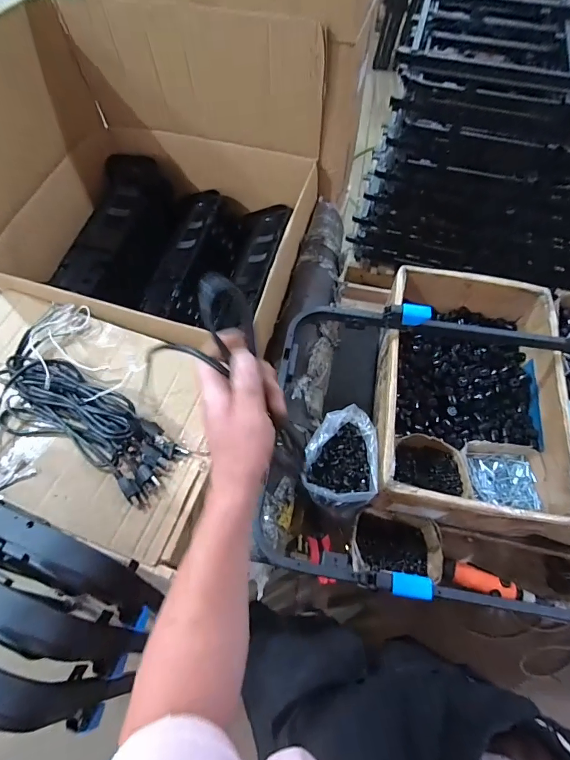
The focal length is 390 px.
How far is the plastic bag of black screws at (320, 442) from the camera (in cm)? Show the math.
Edge pixels: (344, 408), (344, 515)
Real span ~ 20.4 cm
Span in pixels = 515 - 408 = 107 px
Distance from the camera = focal length * real span / span in pixels = 390 * 20.4 / 107 = 74.4 cm
